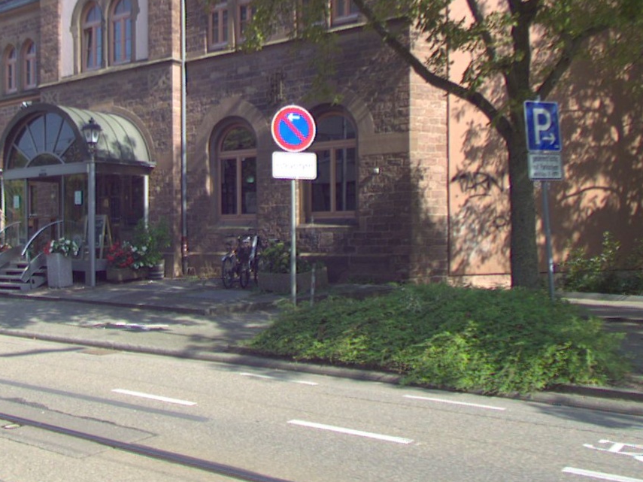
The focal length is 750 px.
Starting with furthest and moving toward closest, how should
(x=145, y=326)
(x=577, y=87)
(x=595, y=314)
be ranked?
(x=577, y=87)
(x=145, y=326)
(x=595, y=314)

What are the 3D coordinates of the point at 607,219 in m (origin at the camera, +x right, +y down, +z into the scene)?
(6.19, -0.49, 18.43)

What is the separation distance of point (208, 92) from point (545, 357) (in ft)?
39.0

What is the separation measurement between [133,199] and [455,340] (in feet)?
40.6

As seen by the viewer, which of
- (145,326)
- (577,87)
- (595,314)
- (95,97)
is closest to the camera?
(595,314)

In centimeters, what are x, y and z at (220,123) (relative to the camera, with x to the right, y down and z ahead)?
(-241, -272, 1781)

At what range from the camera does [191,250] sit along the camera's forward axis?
18.2 m

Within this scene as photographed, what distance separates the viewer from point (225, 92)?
1761cm

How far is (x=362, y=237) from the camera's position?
1599cm

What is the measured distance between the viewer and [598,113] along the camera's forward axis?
1837 cm

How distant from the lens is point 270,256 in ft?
48.5

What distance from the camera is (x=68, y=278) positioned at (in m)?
16.4

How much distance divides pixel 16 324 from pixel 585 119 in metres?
13.0

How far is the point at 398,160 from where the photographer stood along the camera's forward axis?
611 inches

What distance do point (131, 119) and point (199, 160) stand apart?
2218 mm

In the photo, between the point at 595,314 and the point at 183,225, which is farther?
the point at 183,225

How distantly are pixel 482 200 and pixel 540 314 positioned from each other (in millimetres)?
7945

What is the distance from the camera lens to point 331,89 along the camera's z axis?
13546 mm

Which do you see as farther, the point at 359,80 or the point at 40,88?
the point at 40,88

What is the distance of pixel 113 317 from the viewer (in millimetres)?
13189

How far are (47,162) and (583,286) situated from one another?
13.2 m

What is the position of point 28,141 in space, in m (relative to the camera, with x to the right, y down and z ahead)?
(-7.59, -2.53, 18.50)

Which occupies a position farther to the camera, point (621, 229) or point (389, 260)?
point (621, 229)
